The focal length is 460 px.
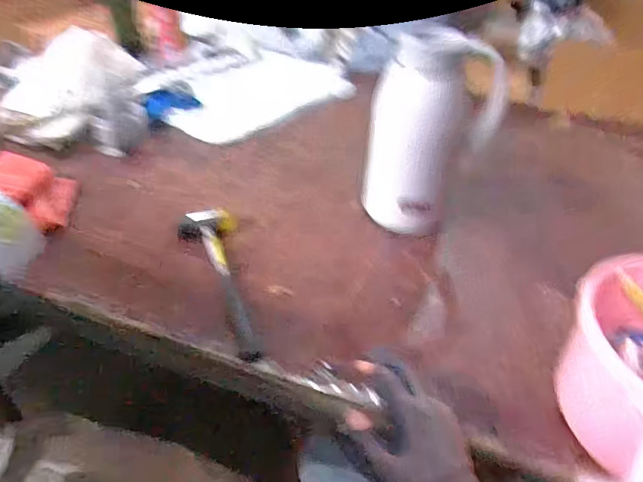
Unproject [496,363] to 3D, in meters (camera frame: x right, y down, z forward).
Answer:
(0.218, 0.153, 0.555)

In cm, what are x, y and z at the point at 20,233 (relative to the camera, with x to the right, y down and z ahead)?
(-25.7, -0.7, 41.7)

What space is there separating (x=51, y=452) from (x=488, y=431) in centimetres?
72.2

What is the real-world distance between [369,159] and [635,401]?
48.1cm

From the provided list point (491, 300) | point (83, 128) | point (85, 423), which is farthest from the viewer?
point (83, 128)

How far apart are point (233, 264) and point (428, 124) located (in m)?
0.337

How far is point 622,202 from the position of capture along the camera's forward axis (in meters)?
0.884

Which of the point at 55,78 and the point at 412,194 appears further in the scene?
the point at 55,78

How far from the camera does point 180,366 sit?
30.52 inches

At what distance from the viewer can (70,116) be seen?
0.883m

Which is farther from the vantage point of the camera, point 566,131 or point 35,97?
point 566,131

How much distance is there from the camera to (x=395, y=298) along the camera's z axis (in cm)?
62.2

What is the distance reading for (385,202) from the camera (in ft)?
2.360

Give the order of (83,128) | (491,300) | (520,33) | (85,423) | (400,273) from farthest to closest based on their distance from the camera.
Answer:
(520,33) → (83,128) → (85,423) → (400,273) → (491,300)

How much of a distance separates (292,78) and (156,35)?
35.4 cm

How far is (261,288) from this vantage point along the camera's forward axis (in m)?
0.620

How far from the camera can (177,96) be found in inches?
39.55

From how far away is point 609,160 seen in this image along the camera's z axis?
964mm

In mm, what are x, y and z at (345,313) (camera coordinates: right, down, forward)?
(33, 95, 600)

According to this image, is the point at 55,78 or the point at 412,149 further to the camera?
the point at 55,78

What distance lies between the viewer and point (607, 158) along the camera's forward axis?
0.972m

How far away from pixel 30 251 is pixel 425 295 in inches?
17.89

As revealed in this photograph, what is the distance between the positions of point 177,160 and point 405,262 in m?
0.472
